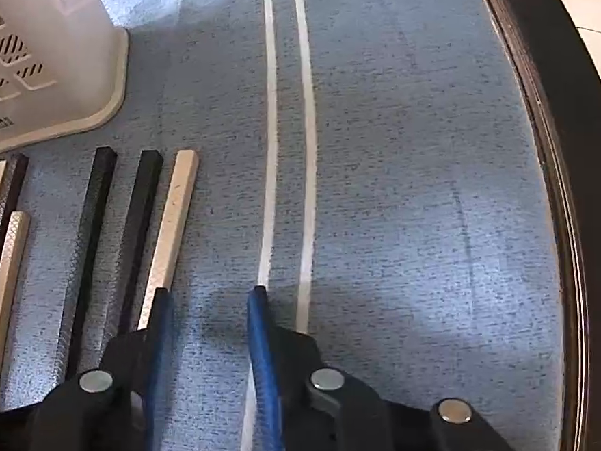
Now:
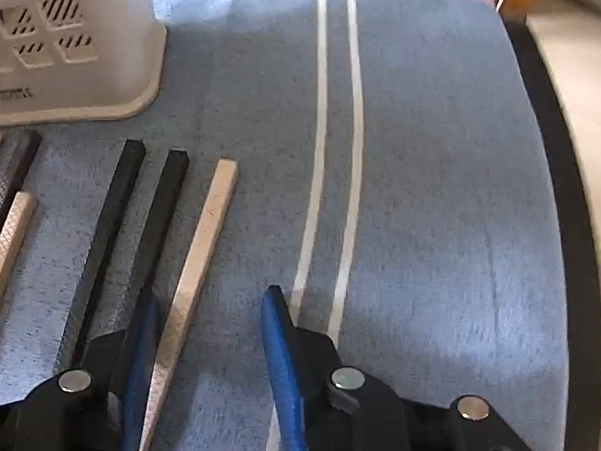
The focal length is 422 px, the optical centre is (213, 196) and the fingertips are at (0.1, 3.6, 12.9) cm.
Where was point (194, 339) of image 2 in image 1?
[172, 322]
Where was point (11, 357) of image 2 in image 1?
[24, 359]
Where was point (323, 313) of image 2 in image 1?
[291, 286]
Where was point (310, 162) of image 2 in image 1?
[264, 139]
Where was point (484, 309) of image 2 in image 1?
[457, 264]
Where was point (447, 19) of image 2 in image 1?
out of view
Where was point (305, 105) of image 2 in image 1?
[256, 83]
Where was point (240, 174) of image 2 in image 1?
[200, 162]
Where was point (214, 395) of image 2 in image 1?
[194, 374]
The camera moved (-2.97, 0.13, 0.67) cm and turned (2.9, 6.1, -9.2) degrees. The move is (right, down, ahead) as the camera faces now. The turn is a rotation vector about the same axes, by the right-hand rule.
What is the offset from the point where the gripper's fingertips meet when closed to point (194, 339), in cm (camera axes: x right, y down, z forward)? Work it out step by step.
Same point in image 1: (172, 322)
Lens distortion: small
With the camera's turn undone = (172, 322) rotated by (-2.9, -6.1, 9.2) degrees = (103, 336)
Shift in x = 103 - 194 = -91 px
Pixels from centre = 103 - 213 = -110 px
Depth = (focal length · move right - pixels from centre · move ahead) / shift = (422 · (-2.97) - (-110) · 0.67) / (-91) = (-1253.34 - (-73.7)) / (-91) = -1179.64 / (-91) = 13.0 cm
Right of the camera ≈ -0.6 cm
Down from the camera ≈ 4.6 cm
From the fingertips = (right, down, depth) - fingertips = (-0.6, 4.6, 13.0) - (0.1, 3.6, 12.9) = (-0.7, 1.0, 0.1) cm
Between the fingers? yes
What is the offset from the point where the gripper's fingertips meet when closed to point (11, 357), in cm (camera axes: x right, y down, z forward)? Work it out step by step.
Same point in image 1: (24, 359)
Lens distortion: too large to triangulate
Depth ≈ 12.6 cm
Right of the camera ≈ -6.9 cm
Down from the camera ≈ 5.6 cm
From the fingertips = (right, down, depth) - fingertips = (-6.9, 5.6, 12.6) - (0.1, 3.6, 12.9) = (-7.0, 2.0, -0.3) cm
Between the fingers? no
